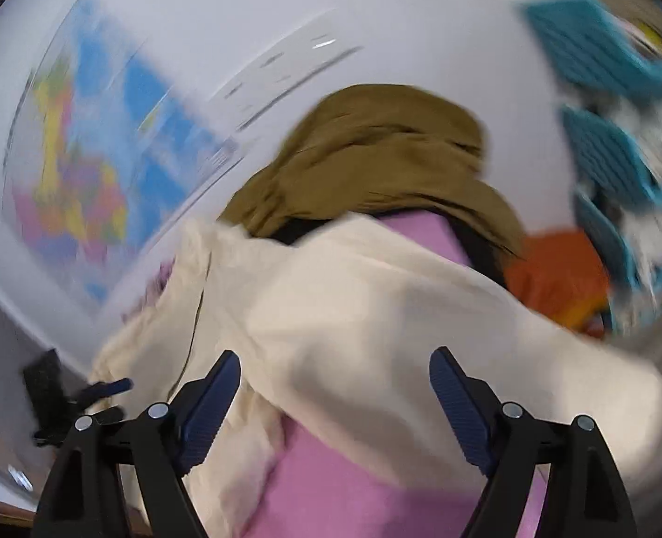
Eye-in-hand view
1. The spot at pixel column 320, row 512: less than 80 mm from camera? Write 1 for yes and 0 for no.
0
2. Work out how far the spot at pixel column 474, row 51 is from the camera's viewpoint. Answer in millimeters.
I'd say 357 mm.
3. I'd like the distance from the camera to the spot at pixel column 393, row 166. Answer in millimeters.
307 mm, roughly.
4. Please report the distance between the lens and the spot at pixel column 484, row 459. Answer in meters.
The camera is 0.058 m from the spot at pixel column 484, row 459.
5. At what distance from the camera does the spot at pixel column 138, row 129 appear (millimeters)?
The depth is 441 mm.
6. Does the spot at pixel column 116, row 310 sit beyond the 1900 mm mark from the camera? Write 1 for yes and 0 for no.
0
